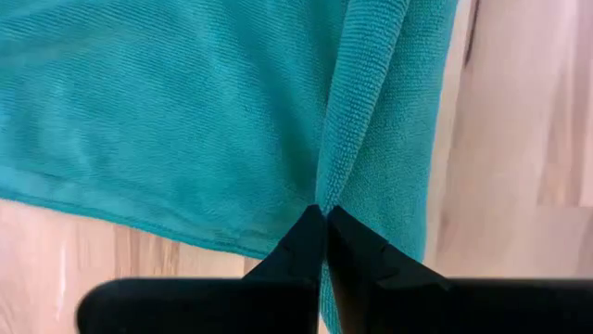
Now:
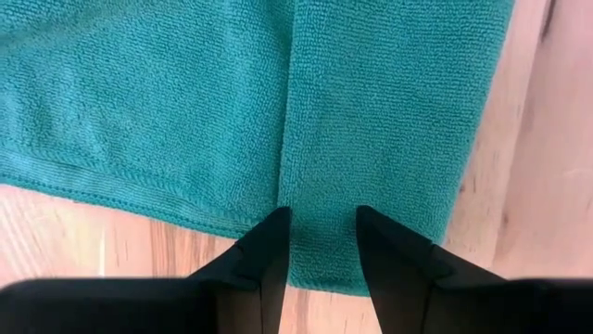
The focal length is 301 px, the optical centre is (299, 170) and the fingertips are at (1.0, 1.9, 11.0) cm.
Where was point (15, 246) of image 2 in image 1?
out of view
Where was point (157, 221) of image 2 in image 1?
[133, 230]
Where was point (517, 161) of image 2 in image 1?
[452, 167]
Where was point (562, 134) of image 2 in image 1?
[488, 143]
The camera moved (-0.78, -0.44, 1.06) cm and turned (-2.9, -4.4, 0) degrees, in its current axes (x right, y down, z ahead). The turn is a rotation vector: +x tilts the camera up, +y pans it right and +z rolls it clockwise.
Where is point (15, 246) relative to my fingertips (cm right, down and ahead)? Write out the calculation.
In image 1: out of view, so can't triangulate
Depth by eye ≈ 13.2 cm
Right of the camera ≈ -12.6 cm
Down from the camera ≈ 3.4 cm
From the fingertips = (right, down, depth) - fingertips = (-12.6, 3.4, 13.2) - (1.0, 1.9, 11.0) = (-13.6, 1.5, 2.2) cm
Between the fingers? no
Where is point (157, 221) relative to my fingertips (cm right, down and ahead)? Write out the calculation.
In image 1: (133, 230)
Lens distortion: small
With the camera's turn undone = (133, 230) rotated by (2.9, 4.4, 0) degrees = (163, 212)
Disparity in y = 212 - 221 = -9 px, too small to triangulate
Depth by eye ≈ 12.6 cm
Right of the camera = (x - centre x) × depth / focal length = (157 - 299) × 12.6 / 301 = -5.9 cm
Down from the camera = (y - centre y) × depth / focal length = (221 - 170) × 12.6 / 301 = 2.1 cm
From the fingertips = (right, down, depth) - fingertips = (-5.9, 2.1, 12.6) - (1.0, 1.9, 11.0) = (-6.9, 0.2, 1.6) cm
Between the fingers? no
